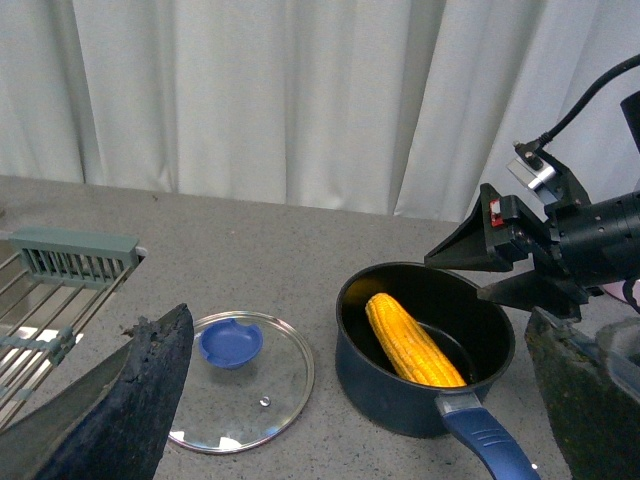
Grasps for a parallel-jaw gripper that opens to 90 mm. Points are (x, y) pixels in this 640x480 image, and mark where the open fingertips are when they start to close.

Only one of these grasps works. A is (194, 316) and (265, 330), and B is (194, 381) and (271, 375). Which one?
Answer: B

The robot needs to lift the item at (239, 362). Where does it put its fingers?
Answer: [[193, 367], [274, 355]]

